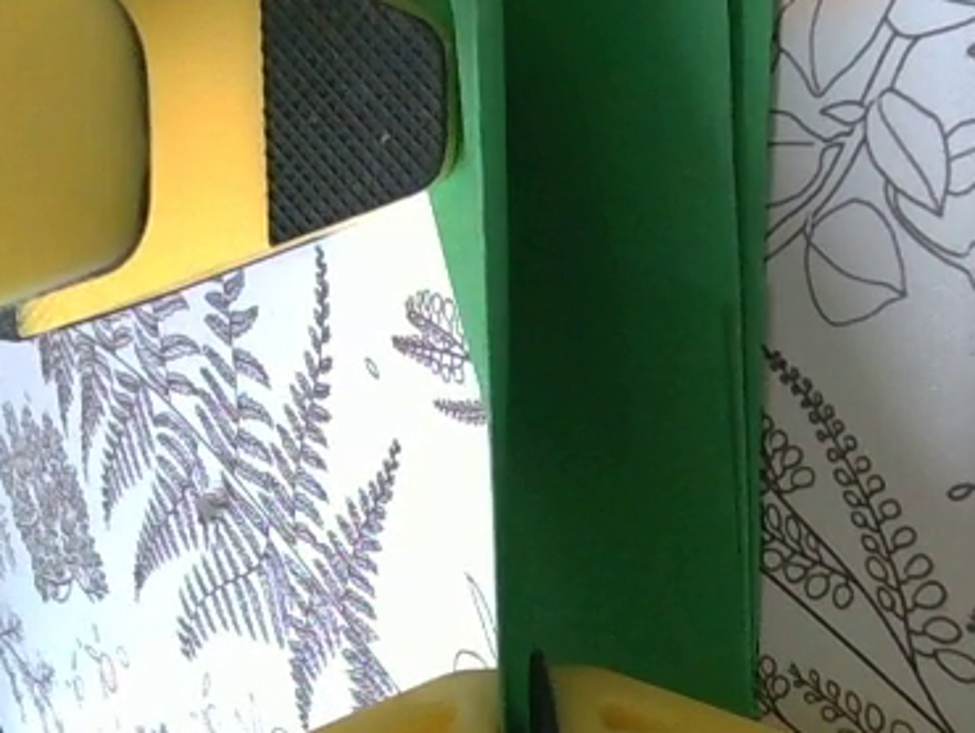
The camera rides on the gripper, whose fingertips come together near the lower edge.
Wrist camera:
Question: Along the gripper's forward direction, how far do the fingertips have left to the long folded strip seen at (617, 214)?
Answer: 0.6 in.

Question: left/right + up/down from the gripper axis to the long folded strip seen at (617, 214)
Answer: Right by 0.3 in and up by 1.7 in.

